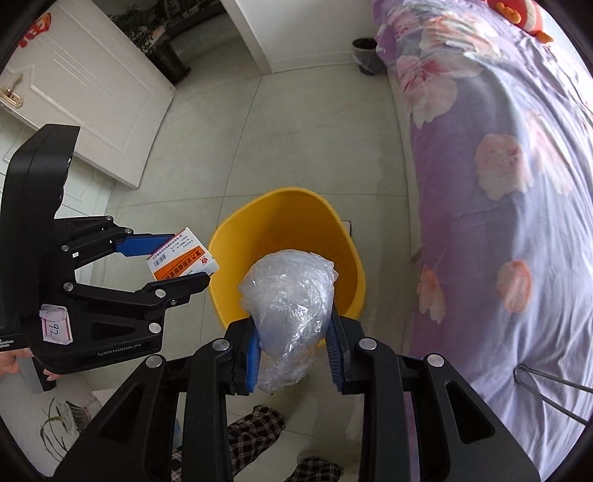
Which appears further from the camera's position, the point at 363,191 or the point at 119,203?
the point at 119,203

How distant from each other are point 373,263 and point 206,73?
1669mm

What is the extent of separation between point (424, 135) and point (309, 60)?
1.033m

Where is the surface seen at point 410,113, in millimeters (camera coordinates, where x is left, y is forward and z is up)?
(-183, 291, 212)

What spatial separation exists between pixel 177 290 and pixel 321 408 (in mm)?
643

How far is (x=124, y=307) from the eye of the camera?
0.098m

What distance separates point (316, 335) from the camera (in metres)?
0.096

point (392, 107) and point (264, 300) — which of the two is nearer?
point (264, 300)

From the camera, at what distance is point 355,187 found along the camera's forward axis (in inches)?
27.74

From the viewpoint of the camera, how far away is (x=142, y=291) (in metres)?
0.112

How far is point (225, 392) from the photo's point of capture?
0.064 m

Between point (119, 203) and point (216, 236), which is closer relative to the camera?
point (216, 236)

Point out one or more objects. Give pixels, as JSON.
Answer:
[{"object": "white door", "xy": [92, 92]}]

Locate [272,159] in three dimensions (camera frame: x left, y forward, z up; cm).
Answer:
(9.3, 82.2, 32.4)

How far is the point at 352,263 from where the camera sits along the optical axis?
0.286 metres

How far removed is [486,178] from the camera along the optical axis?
161 millimetres

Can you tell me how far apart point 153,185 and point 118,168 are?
256mm

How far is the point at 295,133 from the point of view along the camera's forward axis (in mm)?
828
